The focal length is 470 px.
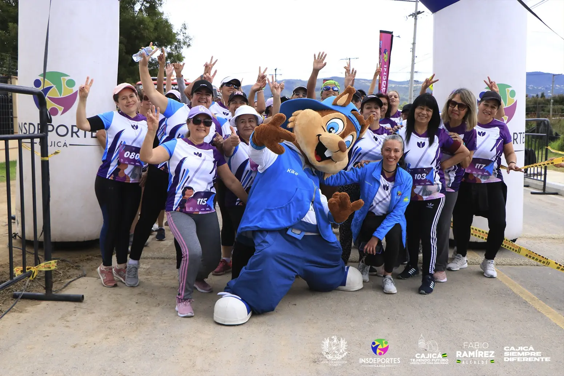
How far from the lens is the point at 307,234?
12.9ft

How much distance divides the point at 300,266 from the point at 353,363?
1.02m

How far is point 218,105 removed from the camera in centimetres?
536

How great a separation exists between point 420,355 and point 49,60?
4.56 meters

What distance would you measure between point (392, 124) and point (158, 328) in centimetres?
334

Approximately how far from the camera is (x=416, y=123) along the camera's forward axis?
14.7 ft

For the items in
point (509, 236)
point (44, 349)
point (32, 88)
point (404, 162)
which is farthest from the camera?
point (509, 236)

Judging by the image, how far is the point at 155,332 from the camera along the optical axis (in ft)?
11.2

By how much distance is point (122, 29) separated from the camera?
693 inches

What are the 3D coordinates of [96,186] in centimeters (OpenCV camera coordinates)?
(-170, -1, 429)

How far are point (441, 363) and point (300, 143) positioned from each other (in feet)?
6.38

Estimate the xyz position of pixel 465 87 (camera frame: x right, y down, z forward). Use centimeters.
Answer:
(215, -119, 550)

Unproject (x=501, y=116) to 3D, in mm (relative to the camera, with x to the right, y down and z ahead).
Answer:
(2421, -793, 5168)

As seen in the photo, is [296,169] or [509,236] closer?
[296,169]

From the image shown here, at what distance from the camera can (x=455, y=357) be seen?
3193 millimetres

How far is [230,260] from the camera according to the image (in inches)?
195

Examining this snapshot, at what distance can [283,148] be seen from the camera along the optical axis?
11.8 ft

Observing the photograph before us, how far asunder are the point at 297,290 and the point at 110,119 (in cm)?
233

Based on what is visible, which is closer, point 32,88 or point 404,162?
point 32,88

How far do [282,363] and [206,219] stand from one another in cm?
140

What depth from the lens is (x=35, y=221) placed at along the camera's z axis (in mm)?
3709

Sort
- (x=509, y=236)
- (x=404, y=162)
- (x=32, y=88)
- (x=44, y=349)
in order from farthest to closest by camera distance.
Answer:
(x=509, y=236)
(x=404, y=162)
(x=32, y=88)
(x=44, y=349)
